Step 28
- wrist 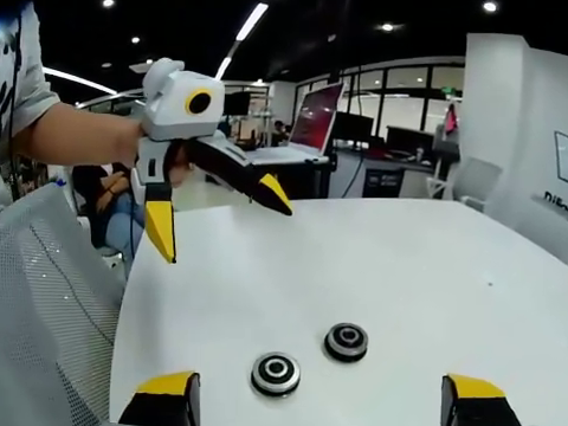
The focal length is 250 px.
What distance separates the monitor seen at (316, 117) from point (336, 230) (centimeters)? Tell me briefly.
Straight line: 43.7 cm.

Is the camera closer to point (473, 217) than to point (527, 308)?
no

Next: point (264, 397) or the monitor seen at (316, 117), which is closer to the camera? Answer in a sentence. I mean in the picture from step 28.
Point (264, 397) is nearer.

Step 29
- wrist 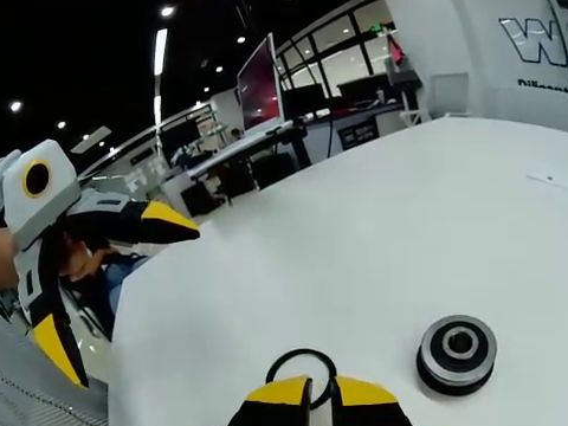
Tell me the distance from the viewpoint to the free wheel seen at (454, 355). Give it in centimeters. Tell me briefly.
Looks like 8.1 cm.

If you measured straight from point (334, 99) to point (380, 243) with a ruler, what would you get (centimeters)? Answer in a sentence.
It's about 247.3 cm.

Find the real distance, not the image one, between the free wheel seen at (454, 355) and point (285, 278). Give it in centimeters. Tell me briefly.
Estimated: 16.3 cm.

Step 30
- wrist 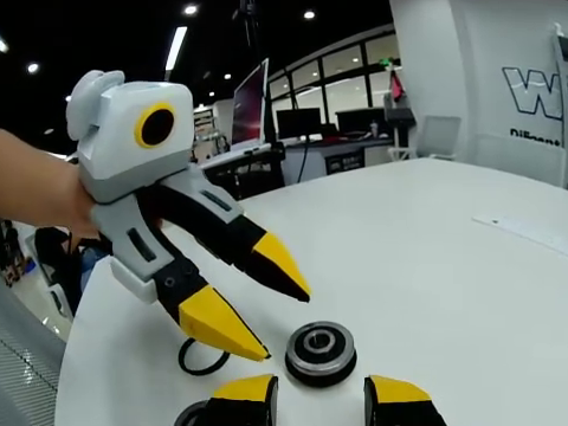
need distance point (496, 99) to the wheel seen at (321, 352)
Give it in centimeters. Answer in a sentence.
It comes to 256.6 cm.

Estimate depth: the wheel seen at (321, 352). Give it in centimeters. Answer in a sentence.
Its depth is about 12.4 cm.

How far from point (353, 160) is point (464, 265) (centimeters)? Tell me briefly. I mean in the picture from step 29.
Around 41.0 cm, point to point.

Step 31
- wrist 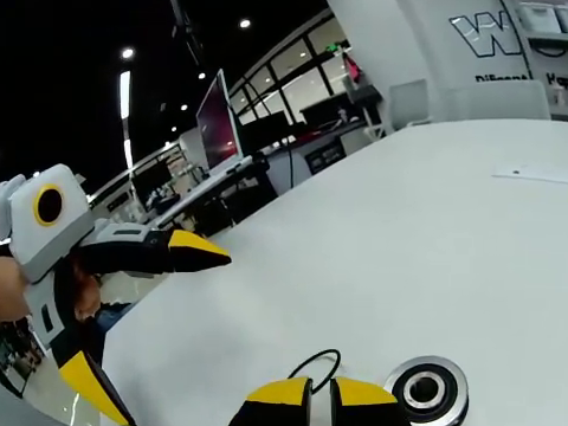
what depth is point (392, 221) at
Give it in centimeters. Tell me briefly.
About 26.6 cm.

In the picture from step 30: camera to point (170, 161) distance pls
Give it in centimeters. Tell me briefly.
Somewhere near 15.0 cm.

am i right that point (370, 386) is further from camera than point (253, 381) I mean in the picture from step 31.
no

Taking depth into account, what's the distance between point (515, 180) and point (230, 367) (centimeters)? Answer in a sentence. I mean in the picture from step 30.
It comes to 87.6 cm.

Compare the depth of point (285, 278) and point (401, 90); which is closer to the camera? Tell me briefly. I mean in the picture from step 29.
Looks like point (285, 278).

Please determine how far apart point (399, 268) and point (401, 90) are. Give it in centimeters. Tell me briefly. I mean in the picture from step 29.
Around 251.1 cm, point to point.

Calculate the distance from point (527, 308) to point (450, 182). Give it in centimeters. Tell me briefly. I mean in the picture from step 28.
Close to 221.8 cm.

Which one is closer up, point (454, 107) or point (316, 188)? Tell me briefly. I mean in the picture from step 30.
Going with point (316, 188).

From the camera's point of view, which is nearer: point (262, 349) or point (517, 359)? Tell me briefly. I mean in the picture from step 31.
Closer: point (517, 359)

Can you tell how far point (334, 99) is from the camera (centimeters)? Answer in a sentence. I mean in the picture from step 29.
The camera is 235.1 cm from point (334, 99).

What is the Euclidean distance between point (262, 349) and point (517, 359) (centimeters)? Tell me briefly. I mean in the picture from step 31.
Looks like 17.7 cm.

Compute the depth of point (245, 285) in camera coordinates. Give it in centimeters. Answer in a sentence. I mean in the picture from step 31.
I'd say 27.9 cm.

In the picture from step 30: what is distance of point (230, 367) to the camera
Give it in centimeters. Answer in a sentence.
I'd estimate 14.6 cm.

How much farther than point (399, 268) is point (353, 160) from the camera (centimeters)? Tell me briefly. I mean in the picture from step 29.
by 35.1 cm

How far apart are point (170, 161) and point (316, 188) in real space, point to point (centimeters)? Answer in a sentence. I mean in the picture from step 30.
That's roughly 46.7 cm.

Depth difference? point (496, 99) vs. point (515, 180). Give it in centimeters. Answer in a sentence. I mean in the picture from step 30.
Point (496, 99) is farther by 95.6 cm.

